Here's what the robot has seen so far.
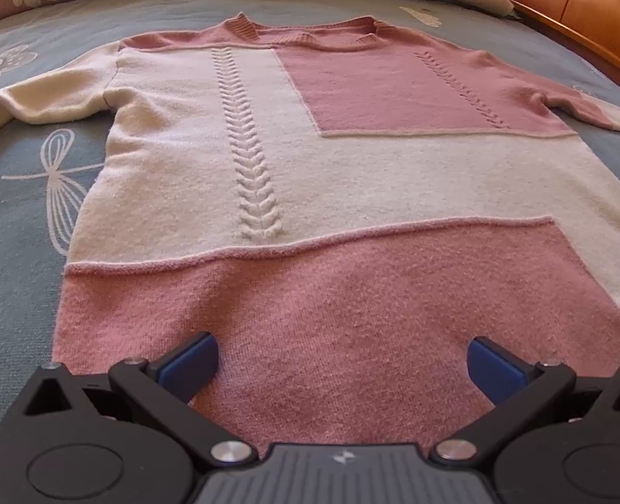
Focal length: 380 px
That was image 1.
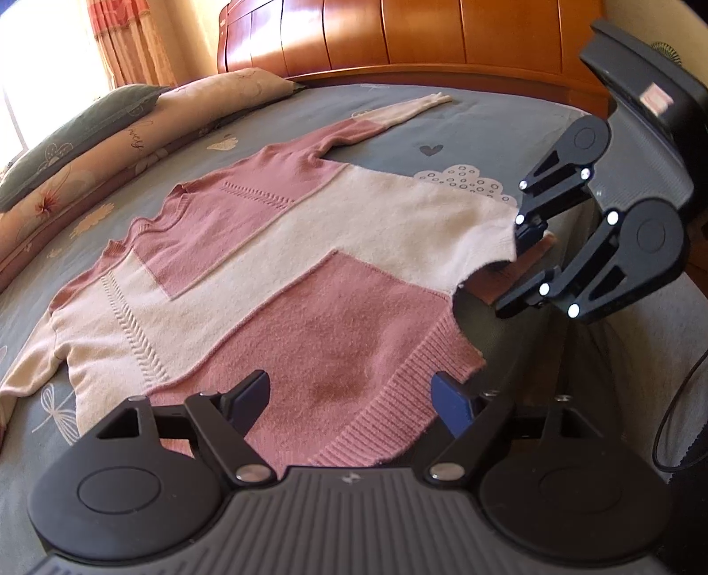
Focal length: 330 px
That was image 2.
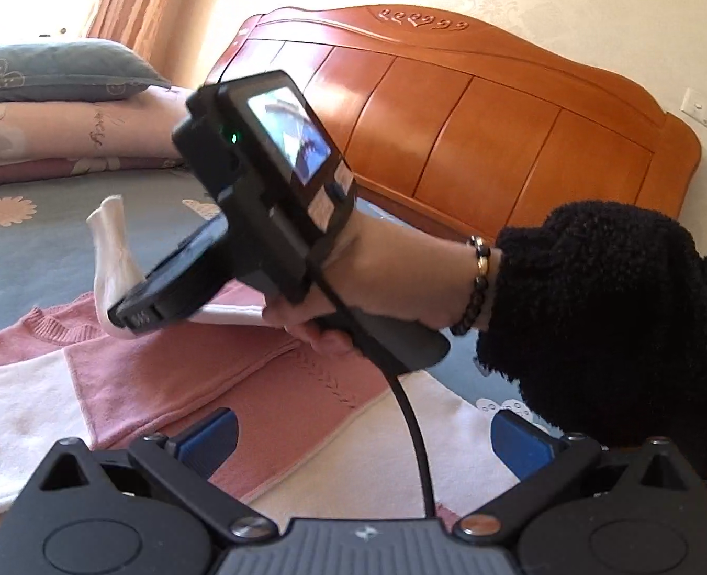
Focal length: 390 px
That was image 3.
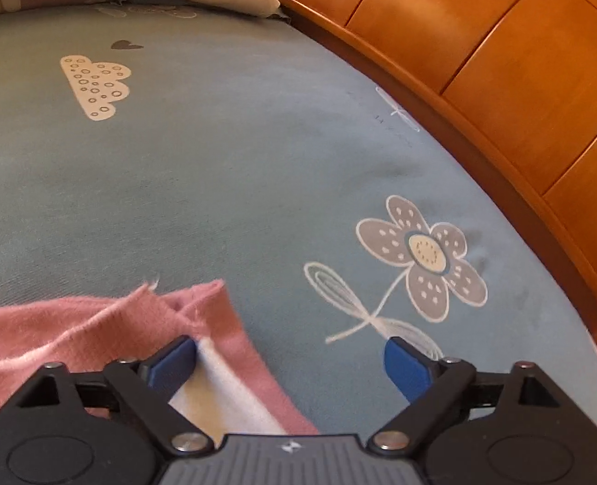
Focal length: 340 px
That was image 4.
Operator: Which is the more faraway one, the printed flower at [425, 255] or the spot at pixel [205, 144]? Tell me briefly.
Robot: That's the printed flower at [425, 255].
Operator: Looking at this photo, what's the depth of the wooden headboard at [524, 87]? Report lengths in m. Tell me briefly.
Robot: The depth is 0.442 meters.
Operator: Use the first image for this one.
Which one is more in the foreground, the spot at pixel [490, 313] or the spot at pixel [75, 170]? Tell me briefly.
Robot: the spot at pixel [490, 313]
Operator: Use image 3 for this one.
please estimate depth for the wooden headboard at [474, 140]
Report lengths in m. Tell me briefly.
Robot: 0.896 meters or so.
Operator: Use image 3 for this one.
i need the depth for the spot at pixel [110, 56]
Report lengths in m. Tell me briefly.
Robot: 0.620 meters.
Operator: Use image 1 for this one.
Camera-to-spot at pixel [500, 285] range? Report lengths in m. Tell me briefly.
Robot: Around 0.179 meters.
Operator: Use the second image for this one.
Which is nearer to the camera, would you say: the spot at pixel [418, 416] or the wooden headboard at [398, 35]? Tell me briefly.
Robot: Should be the spot at pixel [418, 416].
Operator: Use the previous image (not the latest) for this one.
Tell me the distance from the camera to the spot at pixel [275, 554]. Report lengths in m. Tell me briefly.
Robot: About 0.050 meters.
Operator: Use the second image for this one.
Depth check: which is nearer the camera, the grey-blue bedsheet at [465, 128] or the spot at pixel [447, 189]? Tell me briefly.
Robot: The spot at pixel [447, 189], by the look of it.
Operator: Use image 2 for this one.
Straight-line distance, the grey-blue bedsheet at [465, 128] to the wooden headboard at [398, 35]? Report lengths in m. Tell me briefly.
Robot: approx 0.537 meters
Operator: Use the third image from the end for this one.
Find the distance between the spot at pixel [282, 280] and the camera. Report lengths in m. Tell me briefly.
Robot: The spot at pixel [282, 280] sits about 0.282 meters away.
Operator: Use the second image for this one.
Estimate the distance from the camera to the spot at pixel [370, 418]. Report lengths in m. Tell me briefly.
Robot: Depth: 0.185 meters.
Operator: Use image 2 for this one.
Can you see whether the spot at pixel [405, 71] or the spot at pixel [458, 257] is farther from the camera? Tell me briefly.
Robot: It would be the spot at pixel [405, 71].
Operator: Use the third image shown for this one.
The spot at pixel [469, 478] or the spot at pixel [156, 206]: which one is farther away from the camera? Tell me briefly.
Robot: The spot at pixel [156, 206] is deeper.
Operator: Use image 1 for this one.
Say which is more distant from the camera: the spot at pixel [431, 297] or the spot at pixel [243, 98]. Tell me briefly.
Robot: The spot at pixel [243, 98] is further.
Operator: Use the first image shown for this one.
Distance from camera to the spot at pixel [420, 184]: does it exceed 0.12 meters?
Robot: Yes
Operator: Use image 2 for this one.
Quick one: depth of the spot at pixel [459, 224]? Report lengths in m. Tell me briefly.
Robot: Roughly 0.293 meters.
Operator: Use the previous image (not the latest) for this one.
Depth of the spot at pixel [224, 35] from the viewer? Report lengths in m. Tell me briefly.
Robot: Looks like 1.583 meters.
